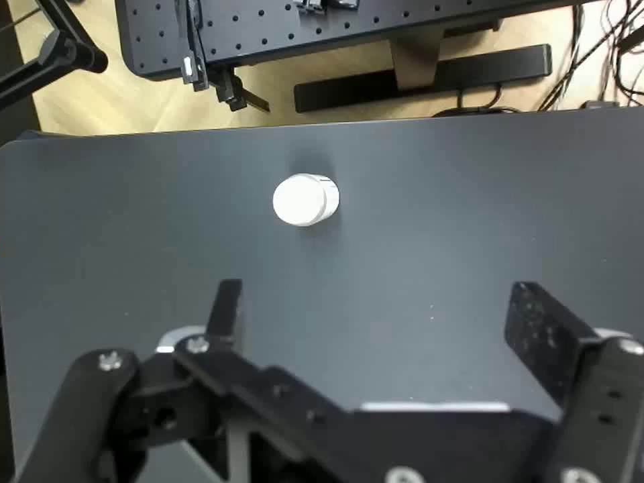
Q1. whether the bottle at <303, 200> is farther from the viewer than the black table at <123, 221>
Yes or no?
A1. no

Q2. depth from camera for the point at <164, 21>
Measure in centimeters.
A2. 55.1

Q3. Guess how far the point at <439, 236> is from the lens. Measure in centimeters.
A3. 53.5

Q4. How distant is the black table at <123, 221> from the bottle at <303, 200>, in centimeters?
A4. 28.0

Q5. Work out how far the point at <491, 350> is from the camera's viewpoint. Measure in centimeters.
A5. 53.8

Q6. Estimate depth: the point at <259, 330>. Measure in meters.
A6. 0.586

